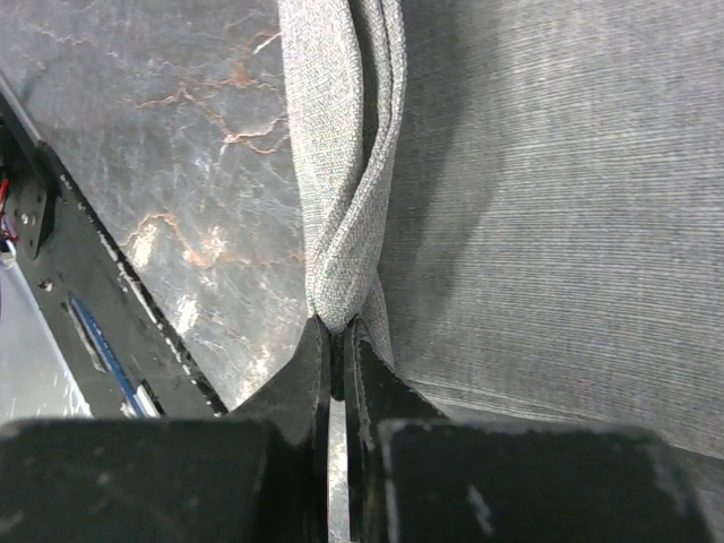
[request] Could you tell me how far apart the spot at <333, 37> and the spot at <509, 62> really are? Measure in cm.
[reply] 4.9 cm.
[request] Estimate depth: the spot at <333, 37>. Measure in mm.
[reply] 134 mm.
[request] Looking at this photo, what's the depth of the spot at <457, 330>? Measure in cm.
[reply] 15.3 cm.
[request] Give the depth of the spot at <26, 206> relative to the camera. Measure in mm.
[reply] 366 mm.
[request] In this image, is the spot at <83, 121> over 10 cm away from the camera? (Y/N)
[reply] Y.
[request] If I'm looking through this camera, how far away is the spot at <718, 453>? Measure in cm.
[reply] 11.4 cm.
